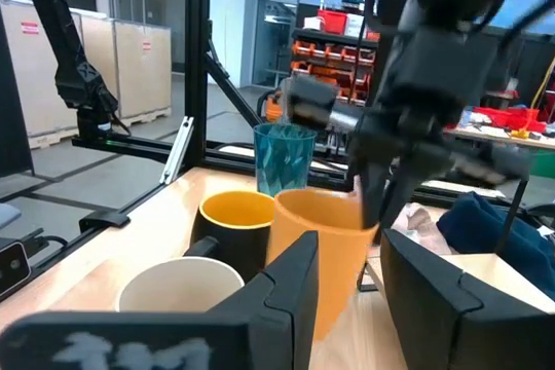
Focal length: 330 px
Question: In the frame, are the jaws right or left of the small orange cup seen at <309, 209>?
Answer: right

Question: If the gripper stays put, does the dark matte mug seen at <234, 214> need to shift left to align with it?
Answer: no

